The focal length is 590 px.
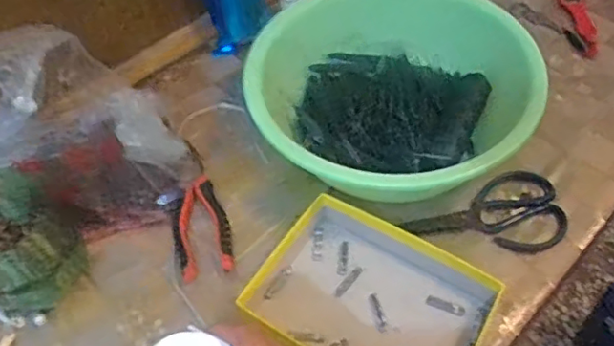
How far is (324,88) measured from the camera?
75.6 cm

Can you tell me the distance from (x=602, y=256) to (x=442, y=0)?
0.930 metres

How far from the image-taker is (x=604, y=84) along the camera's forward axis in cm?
74.4

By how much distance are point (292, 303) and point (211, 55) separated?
16.13 inches

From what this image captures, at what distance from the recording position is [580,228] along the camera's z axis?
637mm

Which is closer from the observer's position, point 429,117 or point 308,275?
point 308,275

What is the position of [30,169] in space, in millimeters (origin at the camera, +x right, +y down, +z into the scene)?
(-278, -4, 626)

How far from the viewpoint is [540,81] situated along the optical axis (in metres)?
0.616

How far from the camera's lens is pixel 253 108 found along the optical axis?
2.111 feet

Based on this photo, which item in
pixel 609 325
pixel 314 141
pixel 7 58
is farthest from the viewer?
pixel 609 325

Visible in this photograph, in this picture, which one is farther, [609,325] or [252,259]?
[609,325]

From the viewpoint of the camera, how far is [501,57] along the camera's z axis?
0.684 metres

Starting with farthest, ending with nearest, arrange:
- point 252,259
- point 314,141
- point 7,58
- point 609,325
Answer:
point 609,325
point 314,141
point 252,259
point 7,58

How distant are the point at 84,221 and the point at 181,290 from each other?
0.133 metres

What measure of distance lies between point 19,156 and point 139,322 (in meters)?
0.205

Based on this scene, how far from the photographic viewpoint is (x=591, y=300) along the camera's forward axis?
131.8 cm

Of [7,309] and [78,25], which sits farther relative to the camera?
[78,25]

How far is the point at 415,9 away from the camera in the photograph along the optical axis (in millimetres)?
746

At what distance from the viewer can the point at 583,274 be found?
1329mm

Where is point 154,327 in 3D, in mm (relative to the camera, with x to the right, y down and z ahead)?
(-151, 154, 618)

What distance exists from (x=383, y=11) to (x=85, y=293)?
48.7 centimetres

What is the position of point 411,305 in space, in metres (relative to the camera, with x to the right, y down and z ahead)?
(0.108, 0.135, 0.602)

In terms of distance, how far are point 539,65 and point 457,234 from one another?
0.210m
